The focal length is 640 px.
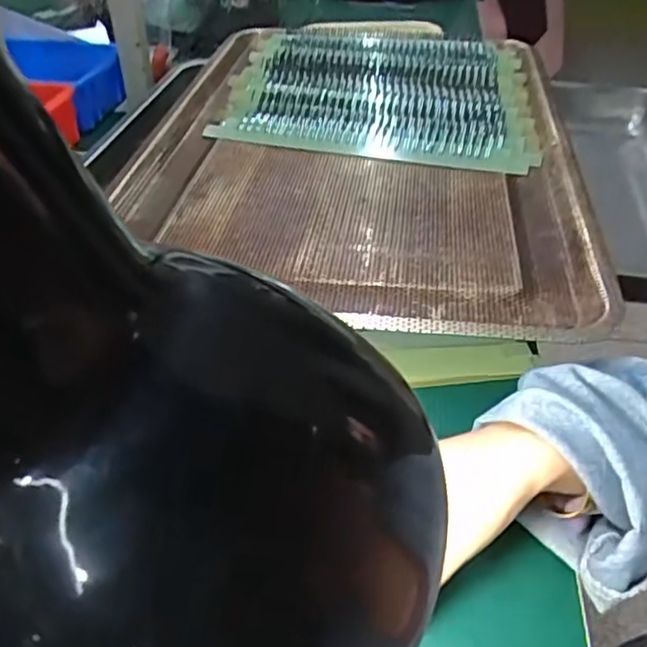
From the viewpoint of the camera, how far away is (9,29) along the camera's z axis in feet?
2.644

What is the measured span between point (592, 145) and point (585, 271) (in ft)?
1.154

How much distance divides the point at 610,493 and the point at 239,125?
49.1 centimetres

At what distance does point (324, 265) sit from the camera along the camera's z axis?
0.464 m

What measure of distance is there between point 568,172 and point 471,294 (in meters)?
0.186

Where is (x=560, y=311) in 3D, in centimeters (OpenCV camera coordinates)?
(15.8, -0.8, 42.5)

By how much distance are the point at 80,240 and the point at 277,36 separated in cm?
79.6

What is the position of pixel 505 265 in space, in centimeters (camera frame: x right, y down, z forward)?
(13.1, -4.2, 45.9)

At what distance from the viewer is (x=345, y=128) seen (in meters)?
0.618

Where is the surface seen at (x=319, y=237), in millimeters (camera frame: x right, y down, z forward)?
(-3, -66, 494)

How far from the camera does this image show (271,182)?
1.872 ft

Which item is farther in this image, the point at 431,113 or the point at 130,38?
the point at 130,38

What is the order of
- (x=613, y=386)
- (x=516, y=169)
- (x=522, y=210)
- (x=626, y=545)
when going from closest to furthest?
(x=626, y=545), (x=613, y=386), (x=522, y=210), (x=516, y=169)

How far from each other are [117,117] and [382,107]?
0.367 meters

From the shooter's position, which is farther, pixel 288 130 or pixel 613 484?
pixel 288 130

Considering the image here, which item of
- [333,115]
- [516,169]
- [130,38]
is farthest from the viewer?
[130,38]

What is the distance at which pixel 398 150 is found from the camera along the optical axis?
615mm

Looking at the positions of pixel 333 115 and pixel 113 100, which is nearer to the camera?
pixel 333 115

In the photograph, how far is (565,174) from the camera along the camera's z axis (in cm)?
54.4

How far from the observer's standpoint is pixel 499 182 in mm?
563

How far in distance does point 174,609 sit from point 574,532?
1.013ft

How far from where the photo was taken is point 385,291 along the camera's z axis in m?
0.444

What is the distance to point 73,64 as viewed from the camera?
0.835 metres
